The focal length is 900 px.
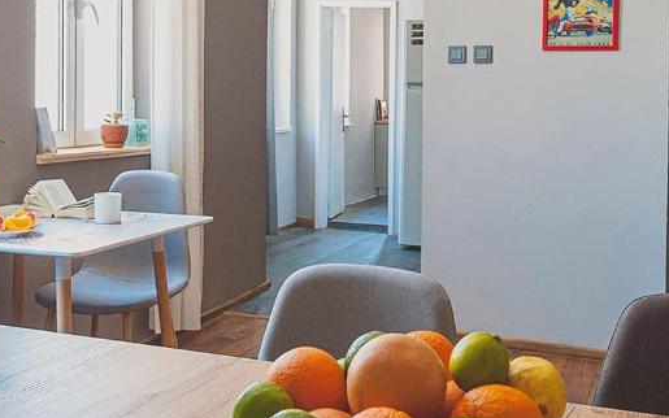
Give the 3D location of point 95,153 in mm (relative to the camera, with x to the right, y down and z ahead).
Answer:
(-1030, -240, 3880)

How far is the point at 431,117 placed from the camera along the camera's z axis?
4173mm

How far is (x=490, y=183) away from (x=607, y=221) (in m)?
0.54

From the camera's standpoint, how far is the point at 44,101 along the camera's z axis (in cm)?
394

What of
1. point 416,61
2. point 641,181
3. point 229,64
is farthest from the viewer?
point 416,61

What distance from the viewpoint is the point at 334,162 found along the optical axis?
8.41 m

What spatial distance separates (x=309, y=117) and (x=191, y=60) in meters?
3.87

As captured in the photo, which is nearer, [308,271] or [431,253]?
[308,271]

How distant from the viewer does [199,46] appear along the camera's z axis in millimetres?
4160

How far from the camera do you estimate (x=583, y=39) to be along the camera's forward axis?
388 centimetres

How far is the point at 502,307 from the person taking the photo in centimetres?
415

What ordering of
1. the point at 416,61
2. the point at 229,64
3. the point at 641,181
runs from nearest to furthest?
the point at 641,181, the point at 229,64, the point at 416,61

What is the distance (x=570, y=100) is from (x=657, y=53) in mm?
409

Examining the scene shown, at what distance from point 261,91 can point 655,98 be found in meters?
2.31

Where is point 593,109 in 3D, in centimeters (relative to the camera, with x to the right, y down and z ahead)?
(113, -43, 390)

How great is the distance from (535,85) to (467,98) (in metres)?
0.32

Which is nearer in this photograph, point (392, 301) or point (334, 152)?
point (392, 301)

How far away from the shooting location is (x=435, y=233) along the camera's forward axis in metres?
4.22

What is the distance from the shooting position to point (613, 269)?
155 inches

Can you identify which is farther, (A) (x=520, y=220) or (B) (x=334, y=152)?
(B) (x=334, y=152)

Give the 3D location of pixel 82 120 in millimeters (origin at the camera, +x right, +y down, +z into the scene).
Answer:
(-1167, -414, 4157)

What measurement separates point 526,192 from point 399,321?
2596mm

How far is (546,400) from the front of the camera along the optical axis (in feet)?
2.72
